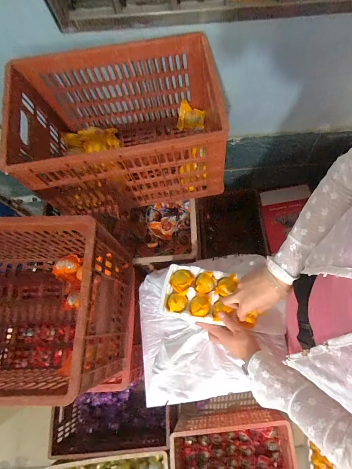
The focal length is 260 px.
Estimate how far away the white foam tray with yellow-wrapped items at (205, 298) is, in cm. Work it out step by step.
Endpoints: (163, 295), (233, 309)
Real span ~ 16.6 cm
Span in the image = sqrt((233 - 163)**2 + (309 - 295)**2) = 71 px
Distance = focal length * real span / span in the image = 260 * 16.6 / 71 = 60.8 cm
